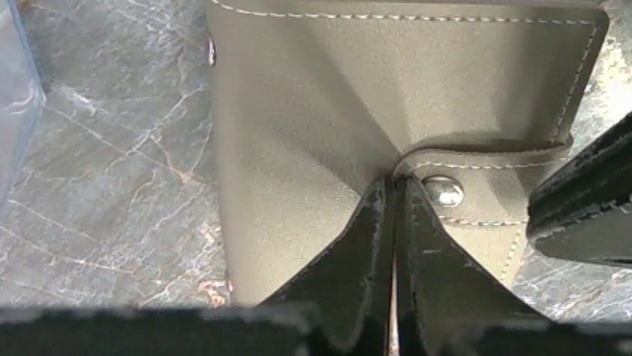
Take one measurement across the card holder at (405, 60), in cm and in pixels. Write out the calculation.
Physical size: about 7.8 cm
Edge pixels: (213, 129), (576, 107)
Apparent size = sqrt((576 - 213)^2 + (129 - 107)^2) = 364 px
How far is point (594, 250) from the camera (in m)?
0.13
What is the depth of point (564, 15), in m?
0.13
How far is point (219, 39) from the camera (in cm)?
11.9
